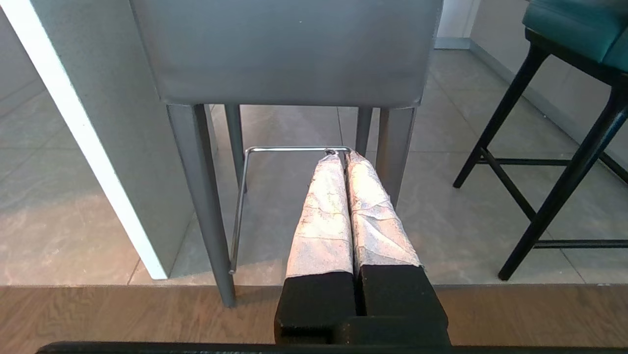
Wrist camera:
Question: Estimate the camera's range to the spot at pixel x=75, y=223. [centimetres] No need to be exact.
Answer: 96 cm

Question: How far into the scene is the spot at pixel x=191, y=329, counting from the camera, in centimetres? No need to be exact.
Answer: 73 cm

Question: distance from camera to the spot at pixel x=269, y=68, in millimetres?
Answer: 417 mm

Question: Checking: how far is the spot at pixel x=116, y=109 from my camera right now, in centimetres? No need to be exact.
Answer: 59 cm

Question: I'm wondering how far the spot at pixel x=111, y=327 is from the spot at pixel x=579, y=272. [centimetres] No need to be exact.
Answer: 122 cm

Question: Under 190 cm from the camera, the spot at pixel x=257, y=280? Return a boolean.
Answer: true

